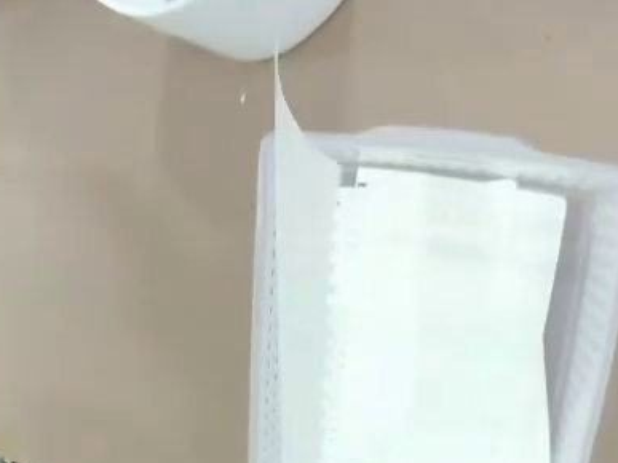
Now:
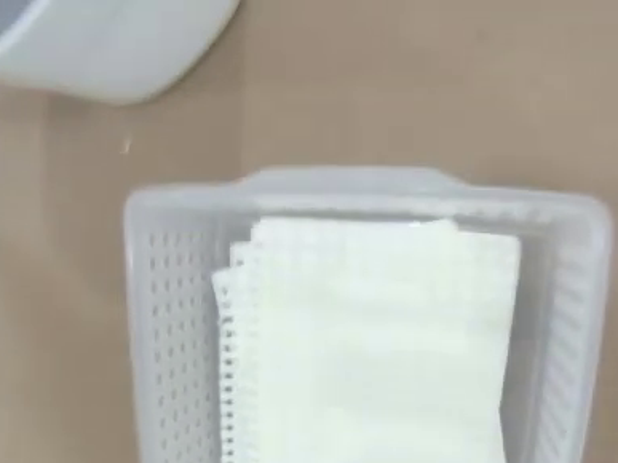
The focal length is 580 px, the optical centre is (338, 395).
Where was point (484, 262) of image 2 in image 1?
[538, 216]
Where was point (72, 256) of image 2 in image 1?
[182, 192]
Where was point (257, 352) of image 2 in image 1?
[347, 279]
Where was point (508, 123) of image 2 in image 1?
[562, 109]
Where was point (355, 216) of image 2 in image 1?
[436, 173]
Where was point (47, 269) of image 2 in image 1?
[156, 202]
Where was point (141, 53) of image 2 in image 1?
[272, 26]
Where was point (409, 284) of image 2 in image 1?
[477, 231]
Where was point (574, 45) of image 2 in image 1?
[616, 51]
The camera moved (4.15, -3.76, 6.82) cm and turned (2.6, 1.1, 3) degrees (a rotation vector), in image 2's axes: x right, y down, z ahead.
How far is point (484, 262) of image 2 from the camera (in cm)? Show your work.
Same point in image 1: (538, 216)
Lens distortion: too large to triangulate
Depth by eye ≈ 29.2 cm
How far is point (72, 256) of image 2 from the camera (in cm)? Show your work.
Same point in image 1: (182, 192)
Lens distortion: too large to triangulate
Depth by eye ≈ 34.8 cm
